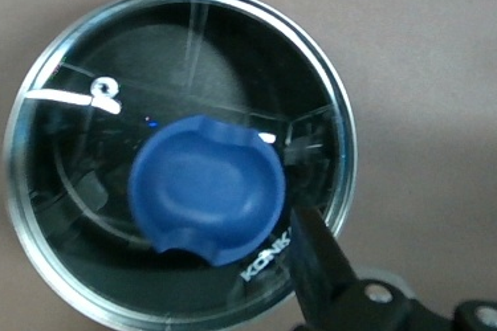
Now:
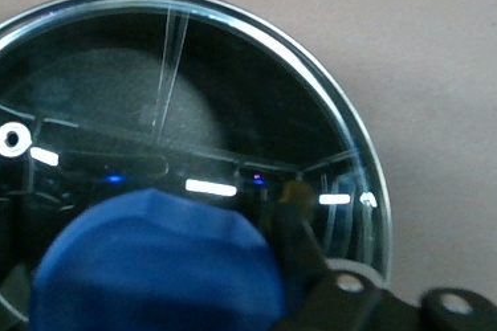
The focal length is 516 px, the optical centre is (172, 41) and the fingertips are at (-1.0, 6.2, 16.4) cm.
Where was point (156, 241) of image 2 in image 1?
[205, 146]
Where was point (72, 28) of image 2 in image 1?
[135, 12]
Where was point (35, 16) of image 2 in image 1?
[111, 7]
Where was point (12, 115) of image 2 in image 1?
[92, 77]
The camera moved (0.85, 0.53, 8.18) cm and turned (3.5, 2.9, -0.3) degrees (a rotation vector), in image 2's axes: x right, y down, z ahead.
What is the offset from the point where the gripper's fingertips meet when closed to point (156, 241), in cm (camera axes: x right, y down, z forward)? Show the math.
Same point in image 1: (205, 146)
Lens distortion: small
Without the rotation = (205, 146) rotated by (-3.5, -2.9, 0.3) degrees = (178, 179)
Shift in y = 179 - 241 = -62 px
Pixels from centre = 179 - 41 = 138 px
Depth = (focal length × move down - pixels from centre × move ahead) / shift = (516 × 0.53 - 138 × 8.18) / (-62) = (273.48 - 1128.84) / (-62) = -855.36 / (-62) = 13.8 cm
Right of the camera = (x - centre x) × depth / focal length = (156 - 172) × 13.8 / 516 = -0.4 cm
Down from the camera = (y - centre y) × depth / focal length = (241 - 41) × 13.8 / 516 = 5.3 cm
From the fingertips = (right, down, depth) - fingertips = (-0.4, 5.3, 13.8) - (-1.0, 6.2, 16.4) = (0.6, -0.9, -2.6) cm
If I closed now, would that point be between the fingertips? maybe
